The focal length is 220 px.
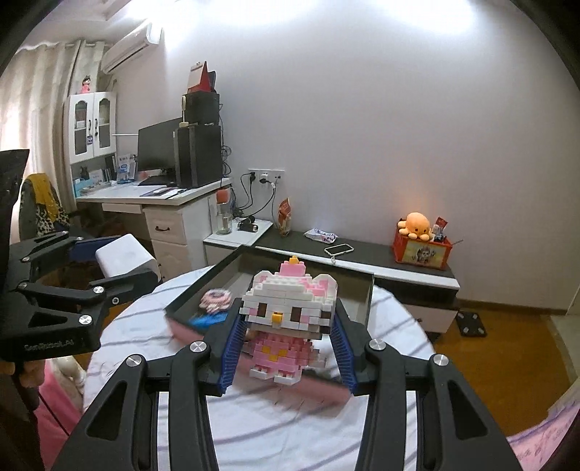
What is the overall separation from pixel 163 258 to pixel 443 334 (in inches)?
70.30

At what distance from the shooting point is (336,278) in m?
0.405

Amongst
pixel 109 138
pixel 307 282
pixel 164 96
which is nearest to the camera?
pixel 307 282

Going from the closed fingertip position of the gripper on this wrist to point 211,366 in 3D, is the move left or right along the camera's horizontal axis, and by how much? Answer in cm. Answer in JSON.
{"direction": "left", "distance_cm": 2.8}

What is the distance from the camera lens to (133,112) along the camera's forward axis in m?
1.397

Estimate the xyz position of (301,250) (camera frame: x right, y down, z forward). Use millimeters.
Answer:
(83, 11, 1203)

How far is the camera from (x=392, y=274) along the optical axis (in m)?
1.007

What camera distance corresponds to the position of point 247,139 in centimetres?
127.0

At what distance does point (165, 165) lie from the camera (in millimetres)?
1325

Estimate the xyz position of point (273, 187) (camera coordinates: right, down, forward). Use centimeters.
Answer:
(-7.7, -37.4, 135.4)

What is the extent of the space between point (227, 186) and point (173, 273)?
648 mm

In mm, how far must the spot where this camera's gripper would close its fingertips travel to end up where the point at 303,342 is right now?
37

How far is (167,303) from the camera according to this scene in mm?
367

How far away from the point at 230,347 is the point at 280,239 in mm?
1242

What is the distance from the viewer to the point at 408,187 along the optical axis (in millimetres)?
1111

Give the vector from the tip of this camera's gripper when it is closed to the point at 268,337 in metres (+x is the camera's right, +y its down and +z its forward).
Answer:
(-0.009, 0.004, -0.033)

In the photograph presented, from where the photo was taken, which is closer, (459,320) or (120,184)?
(459,320)

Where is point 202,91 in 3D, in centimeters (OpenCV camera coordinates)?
(-46.4, -86.9, 95.7)

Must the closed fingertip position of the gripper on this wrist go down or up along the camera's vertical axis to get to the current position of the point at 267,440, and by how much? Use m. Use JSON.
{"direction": "down", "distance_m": 0.173}

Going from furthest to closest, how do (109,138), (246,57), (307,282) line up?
(109,138), (246,57), (307,282)

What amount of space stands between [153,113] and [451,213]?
230.1 cm

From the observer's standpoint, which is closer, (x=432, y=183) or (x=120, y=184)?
(x=432, y=183)

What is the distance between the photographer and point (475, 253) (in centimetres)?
110.6

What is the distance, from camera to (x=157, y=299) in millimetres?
372

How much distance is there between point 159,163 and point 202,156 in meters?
0.487

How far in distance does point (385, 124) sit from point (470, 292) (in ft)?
4.331

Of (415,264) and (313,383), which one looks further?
(415,264)
